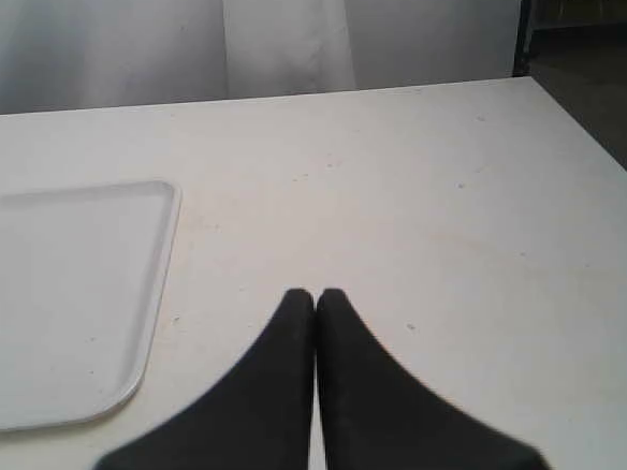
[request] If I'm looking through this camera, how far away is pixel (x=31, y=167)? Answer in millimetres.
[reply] I'd say 556 millimetres.
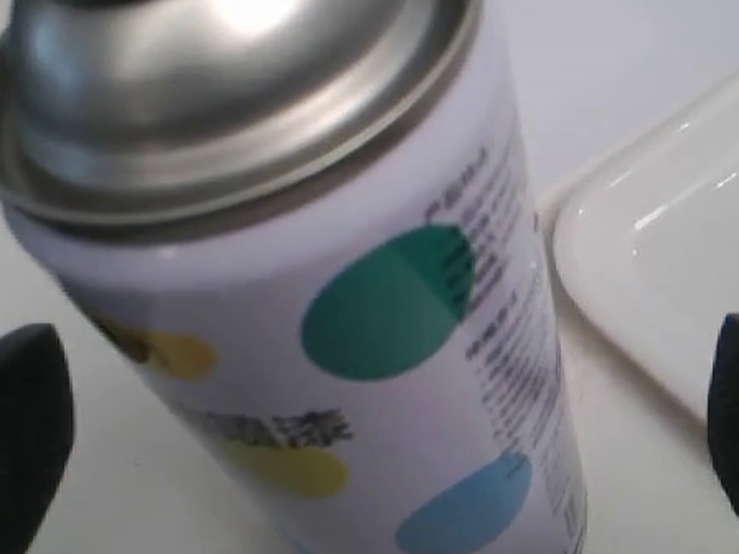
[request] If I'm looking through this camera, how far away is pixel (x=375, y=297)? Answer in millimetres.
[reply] I'd say 81 millimetres.
